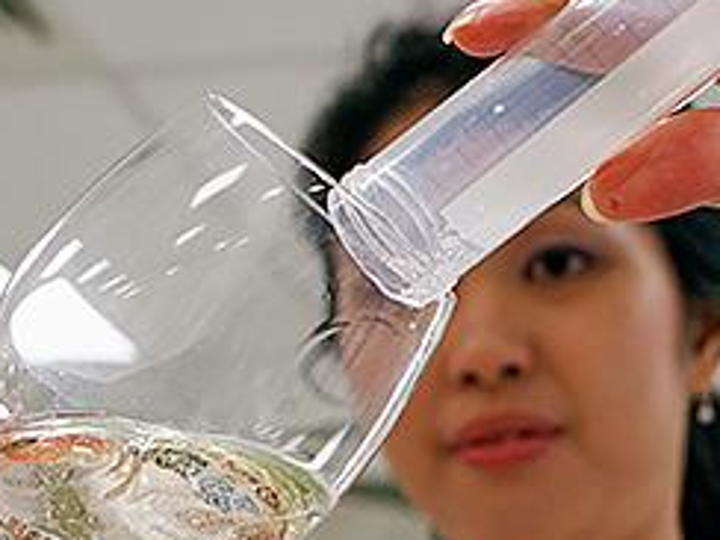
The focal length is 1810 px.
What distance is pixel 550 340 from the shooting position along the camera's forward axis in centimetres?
130

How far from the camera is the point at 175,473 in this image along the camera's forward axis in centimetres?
68

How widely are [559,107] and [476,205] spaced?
50 millimetres

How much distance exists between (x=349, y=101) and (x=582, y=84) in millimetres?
879

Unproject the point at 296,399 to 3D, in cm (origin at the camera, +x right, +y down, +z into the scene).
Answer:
(-2, 5, 69)

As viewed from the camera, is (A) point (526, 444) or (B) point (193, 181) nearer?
(B) point (193, 181)

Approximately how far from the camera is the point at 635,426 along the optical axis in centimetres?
131

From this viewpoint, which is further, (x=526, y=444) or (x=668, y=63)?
(x=526, y=444)

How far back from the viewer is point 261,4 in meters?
3.37

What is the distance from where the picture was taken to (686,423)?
1.51 meters

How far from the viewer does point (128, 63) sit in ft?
11.9

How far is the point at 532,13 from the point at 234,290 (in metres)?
0.17

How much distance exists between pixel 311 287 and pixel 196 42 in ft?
9.43

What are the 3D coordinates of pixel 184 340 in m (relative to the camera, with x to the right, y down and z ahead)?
(-0.07, 0.03, 0.69)

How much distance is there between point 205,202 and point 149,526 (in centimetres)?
13

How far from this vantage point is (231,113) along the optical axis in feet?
2.39

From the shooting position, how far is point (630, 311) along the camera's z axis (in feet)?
4.38

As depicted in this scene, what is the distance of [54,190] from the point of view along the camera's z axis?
4.19 m

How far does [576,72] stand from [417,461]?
2.12 ft

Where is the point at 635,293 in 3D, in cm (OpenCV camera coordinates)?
(21, 2, 135)
